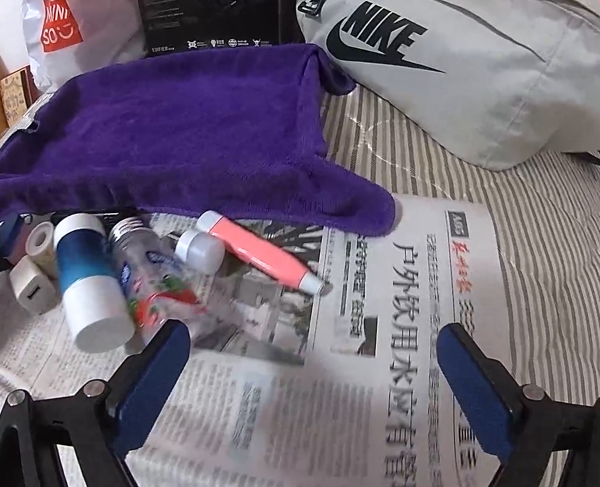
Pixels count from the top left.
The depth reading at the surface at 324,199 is 18.5 centimeters.
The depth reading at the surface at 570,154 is 26.6 centimeters.
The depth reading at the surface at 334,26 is 27.0 centimeters.
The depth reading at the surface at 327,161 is 17.4 centimeters.
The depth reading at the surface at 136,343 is 15.6 centimeters.
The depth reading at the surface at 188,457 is 11.4 centimeters.
